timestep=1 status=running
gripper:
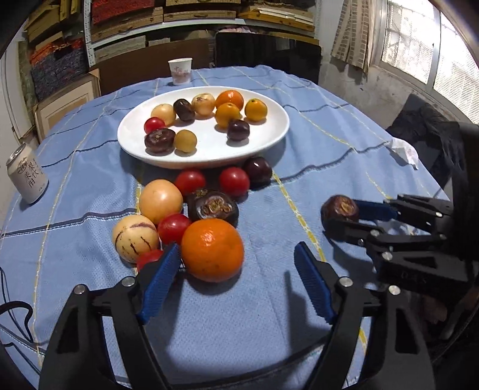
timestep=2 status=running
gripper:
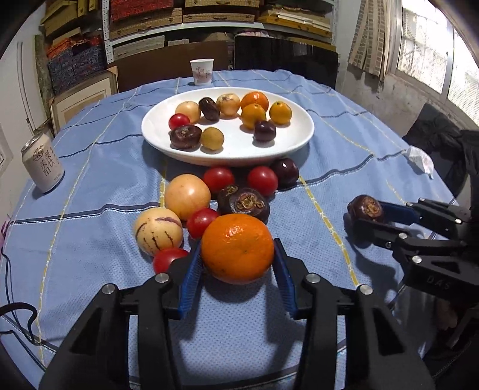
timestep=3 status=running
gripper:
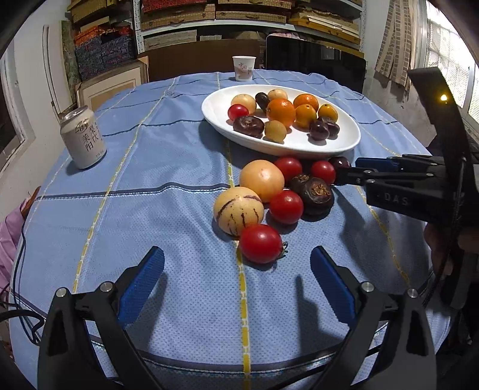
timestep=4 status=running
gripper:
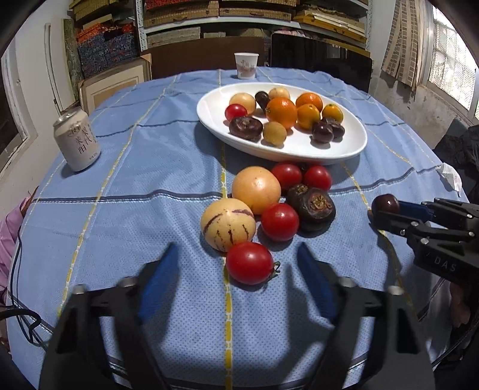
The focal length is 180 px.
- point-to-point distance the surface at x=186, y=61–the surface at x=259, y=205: 1.35 m
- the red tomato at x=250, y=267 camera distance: 0.11 m
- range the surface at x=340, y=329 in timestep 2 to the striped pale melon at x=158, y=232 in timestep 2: 0.15 m
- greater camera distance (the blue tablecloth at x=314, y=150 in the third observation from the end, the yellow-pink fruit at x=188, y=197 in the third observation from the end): the blue tablecloth
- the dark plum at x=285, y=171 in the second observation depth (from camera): 0.19 m
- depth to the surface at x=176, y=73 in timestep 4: 1.05 m
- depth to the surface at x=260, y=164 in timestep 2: 0.19 m
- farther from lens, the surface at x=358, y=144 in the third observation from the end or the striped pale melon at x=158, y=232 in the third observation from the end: the surface at x=358, y=144 in the third observation from the end
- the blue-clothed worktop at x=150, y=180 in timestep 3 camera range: 0.20 m
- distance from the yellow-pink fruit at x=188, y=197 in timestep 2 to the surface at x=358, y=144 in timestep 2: 0.30 m
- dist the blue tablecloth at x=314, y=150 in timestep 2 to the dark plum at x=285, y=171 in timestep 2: 0.10 m
